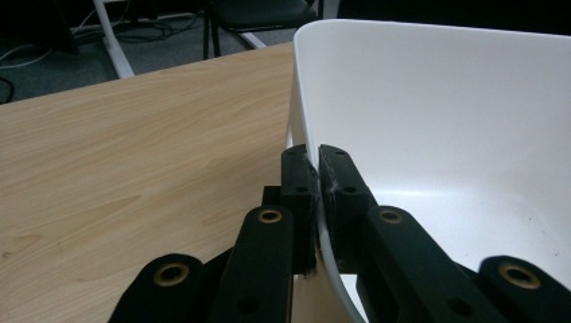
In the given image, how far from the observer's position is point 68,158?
27.2 centimetres

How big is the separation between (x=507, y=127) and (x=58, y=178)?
0.39m

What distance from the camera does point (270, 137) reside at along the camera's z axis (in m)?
0.32

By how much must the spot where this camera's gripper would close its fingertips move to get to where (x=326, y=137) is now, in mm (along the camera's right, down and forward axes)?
(23, -27, 119)

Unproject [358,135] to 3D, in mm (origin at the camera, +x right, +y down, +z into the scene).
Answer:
(60, -22, 239)

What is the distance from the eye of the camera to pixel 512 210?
256 millimetres

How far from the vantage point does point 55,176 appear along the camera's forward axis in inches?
10.10

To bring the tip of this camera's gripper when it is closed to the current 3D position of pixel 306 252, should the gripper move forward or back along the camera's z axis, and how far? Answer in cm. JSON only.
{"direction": "back", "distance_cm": 3.4}

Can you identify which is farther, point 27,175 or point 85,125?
point 85,125

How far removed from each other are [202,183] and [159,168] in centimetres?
4.6

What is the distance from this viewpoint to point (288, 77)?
0.41 m

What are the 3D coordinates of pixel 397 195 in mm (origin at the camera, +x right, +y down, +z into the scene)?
(100, 30, 261)

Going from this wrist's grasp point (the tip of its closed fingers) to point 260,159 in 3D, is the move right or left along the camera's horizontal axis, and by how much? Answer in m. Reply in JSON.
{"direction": "left", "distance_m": 0.034}

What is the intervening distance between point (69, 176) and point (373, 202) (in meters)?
0.28

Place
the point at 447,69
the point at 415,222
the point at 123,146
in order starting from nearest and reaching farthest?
the point at 415,222
the point at 447,69
the point at 123,146

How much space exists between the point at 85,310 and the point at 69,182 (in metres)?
0.12

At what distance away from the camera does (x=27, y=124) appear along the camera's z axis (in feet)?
0.98

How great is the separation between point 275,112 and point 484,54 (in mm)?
210

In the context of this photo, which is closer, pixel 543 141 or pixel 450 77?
pixel 450 77

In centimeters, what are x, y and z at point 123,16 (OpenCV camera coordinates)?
(-96.6, -86.6, 172.6)

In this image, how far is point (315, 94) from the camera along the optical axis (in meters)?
0.21

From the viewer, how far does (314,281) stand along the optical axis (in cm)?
8.1

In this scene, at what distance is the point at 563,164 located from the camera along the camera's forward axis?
0.765 feet

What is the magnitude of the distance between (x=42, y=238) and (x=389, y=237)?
0.847ft

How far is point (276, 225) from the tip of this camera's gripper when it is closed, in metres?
0.05

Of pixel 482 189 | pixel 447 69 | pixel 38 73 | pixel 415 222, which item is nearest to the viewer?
pixel 415 222
